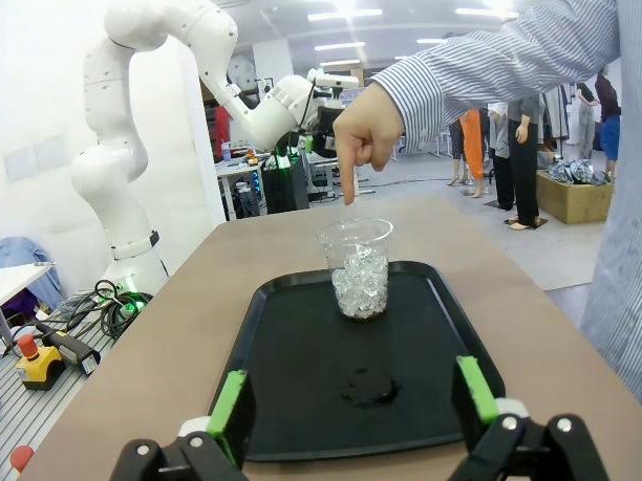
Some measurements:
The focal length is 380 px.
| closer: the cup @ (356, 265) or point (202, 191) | The cup @ (356, 265) |
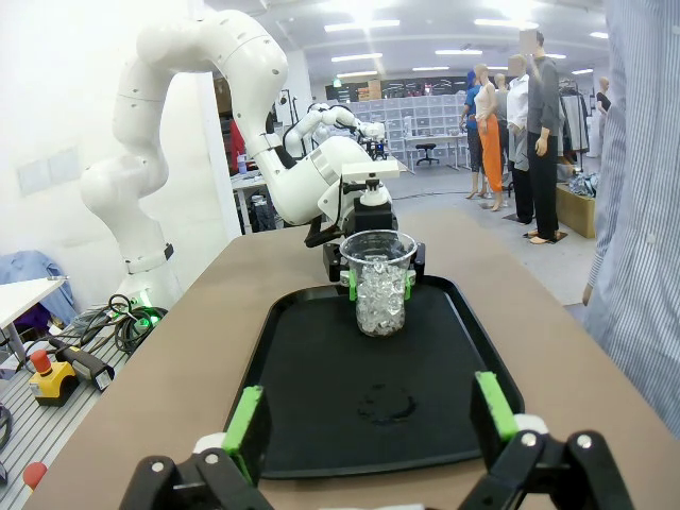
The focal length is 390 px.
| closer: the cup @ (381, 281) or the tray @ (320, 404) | The tray |
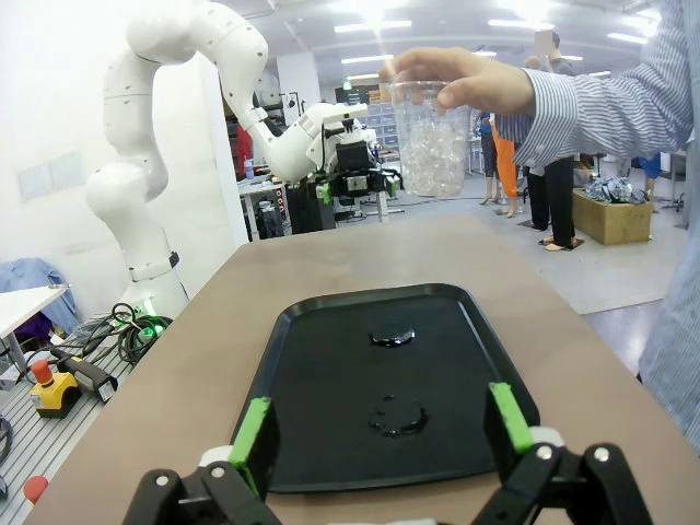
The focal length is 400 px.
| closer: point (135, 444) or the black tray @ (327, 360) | Point (135, 444) |
